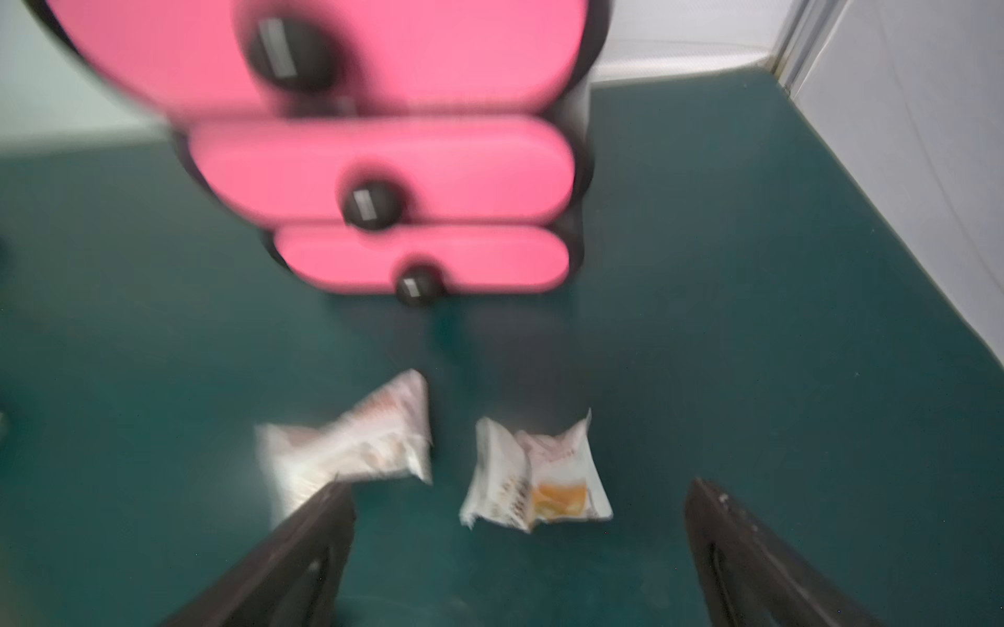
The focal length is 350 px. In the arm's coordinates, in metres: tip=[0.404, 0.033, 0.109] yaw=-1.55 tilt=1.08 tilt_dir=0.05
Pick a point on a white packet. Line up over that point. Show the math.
White packet: at (535, 477)
Where the gripper would land: (522, 539)
Gap right in the image ≈ 0.007 m
Gap up in the image ≈ 0.023 m
Image right, in the arm's axes = (cos(yaw), sin(yaw)) = (cos(-1.55), sin(-1.55)) = (0.021, -1.000)
Image up, in the arm's axes = (-sin(yaw), cos(yaw)) = (1.000, 0.021)
Move = gap right × image right + gap up × image up = 0.007 × (0.021, -1.000) + 0.023 × (1.000, 0.021) = (0.023, -0.007) m
Goal = tip + move = (0.404, 0.033) + (0.023, -0.007) = (0.427, 0.026) m
Length of the move = √(0.023² + (-0.007)²) = 0.024 m
Lined up to begin with (within 0.02 m)? 0.024 ≥ 0.02, so no
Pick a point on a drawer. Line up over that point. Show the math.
Drawer: at (380, 169)
Where the gripper would land: (522, 539)
Gap right in the image ≈ -0.060 m
Gap up in the image ≈ 0.131 m
Image right, in the arm's axes = (cos(yaw), sin(yaw)) = (cos(-1.55), sin(-1.55)) = (0.021, -1.000)
Image up, in the arm's axes = (-sin(yaw), cos(yaw)) = (1.000, 0.021)
Move = gap right × image right + gap up × image up = -0.060 × (0.021, -1.000) + 0.131 × (1.000, 0.021) = (0.130, 0.063) m
Goal = tip + move = (0.404, 0.033) + (0.130, 0.063) = (0.534, 0.096) m
Length of the move = √(0.130² + 0.063²) = 0.144 m
Lined up to begin with (within 0.02 m)? 0.144 ≥ 0.02, so no
